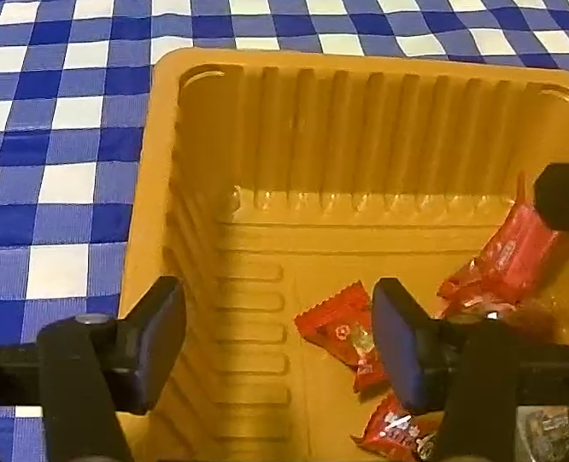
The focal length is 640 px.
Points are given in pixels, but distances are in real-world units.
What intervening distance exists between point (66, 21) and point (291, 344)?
276mm

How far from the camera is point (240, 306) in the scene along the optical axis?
0.888 feet

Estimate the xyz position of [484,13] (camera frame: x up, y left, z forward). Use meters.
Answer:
(0.159, -0.151, 0.439)

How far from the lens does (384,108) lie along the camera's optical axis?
290 millimetres

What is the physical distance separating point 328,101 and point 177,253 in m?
0.110

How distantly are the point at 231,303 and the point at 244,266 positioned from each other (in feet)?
0.069

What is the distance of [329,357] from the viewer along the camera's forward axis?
0.850 ft

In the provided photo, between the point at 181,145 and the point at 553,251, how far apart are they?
163 millimetres

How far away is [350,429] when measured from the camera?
239mm

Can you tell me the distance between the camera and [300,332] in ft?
0.845

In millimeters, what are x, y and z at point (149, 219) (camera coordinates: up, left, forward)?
(3, 46, 213)

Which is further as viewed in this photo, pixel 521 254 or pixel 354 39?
pixel 354 39

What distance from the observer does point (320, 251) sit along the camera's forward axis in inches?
11.56

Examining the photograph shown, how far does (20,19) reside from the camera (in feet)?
1.302

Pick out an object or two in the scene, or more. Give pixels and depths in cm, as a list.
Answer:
- longer red candy [508,254]: 26.0 cm

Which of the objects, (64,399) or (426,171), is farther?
(426,171)

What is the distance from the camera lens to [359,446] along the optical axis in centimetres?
23.4

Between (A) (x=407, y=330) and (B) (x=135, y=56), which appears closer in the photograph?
(A) (x=407, y=330)
